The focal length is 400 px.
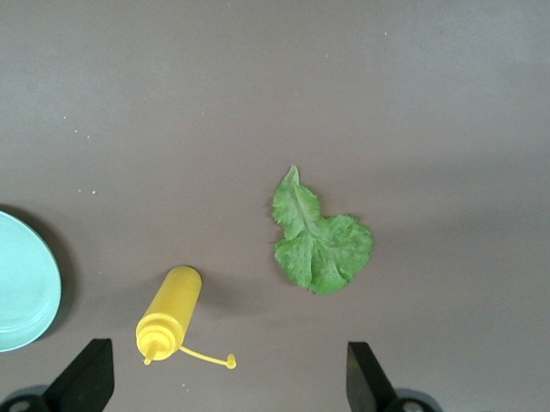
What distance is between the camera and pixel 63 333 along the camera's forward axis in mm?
531

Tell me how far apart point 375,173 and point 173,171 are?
25.2 centimetres

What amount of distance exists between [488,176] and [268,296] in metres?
0.322

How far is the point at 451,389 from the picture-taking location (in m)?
0.581

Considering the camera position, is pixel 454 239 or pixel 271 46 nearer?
pixel 271 46

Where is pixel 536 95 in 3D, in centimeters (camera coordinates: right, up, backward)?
(31.8, 13.5, -49.4)

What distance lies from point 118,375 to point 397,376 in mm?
394

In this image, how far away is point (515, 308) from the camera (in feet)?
1.826

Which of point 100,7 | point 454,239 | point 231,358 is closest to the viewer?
point 231,358

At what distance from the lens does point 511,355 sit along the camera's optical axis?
573 millimetres

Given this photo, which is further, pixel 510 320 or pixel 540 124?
pixel 510 320

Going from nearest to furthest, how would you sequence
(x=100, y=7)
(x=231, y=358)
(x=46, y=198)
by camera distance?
(x=231, y=358) < (x=100, y=7) < (x=46, y=198)

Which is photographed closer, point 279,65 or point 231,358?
point 231,358

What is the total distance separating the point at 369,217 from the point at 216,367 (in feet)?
0.966

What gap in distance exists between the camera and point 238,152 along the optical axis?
1.606 ft

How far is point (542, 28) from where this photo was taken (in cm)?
47.8

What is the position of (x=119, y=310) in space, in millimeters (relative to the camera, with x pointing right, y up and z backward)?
(-209, -141, -528)

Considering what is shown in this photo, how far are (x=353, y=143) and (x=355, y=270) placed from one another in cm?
16.3

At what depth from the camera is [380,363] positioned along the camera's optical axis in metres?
0.566

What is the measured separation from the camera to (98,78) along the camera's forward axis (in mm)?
460

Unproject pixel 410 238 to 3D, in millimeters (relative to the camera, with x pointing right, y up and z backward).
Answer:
(176, -42, -526)

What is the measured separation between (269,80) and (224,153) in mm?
103

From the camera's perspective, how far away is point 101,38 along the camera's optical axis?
0.451m
